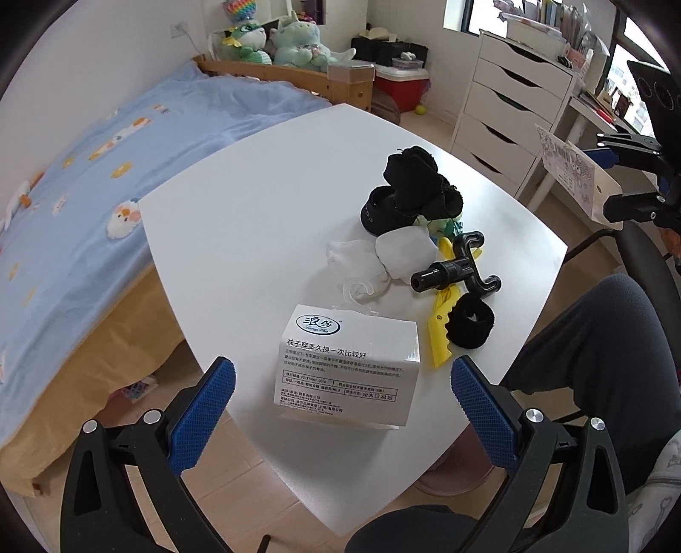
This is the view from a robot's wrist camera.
To fit around the sock pack, the fingers should spread 6.4 centimeters.
The depth at the sock pack is 11.2 centimeters.
